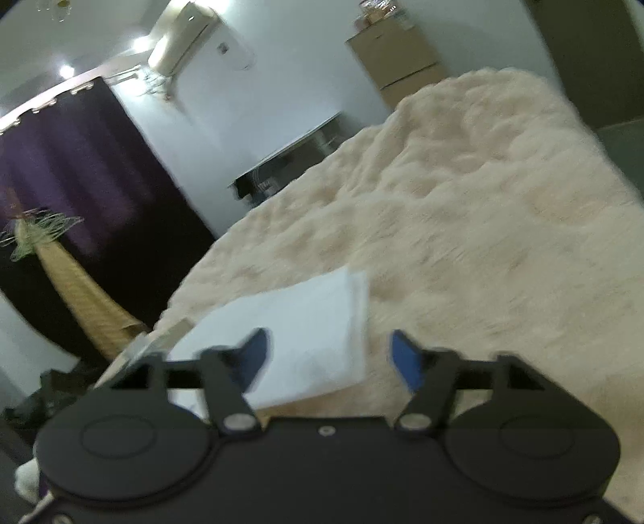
Q1. What's the distance to point (341, 429) from the camera position?
A1. 57 millimeters

Q2. Estimate the camera's range to point (116, 195).
A2. 1993 millimeters

Q3. hey which is further back, point (441, 121) or point (462, 283)
A3. point (441, 121)

Q4. Let me know the depth of point (129, 168).
A4. 2112 millimeters

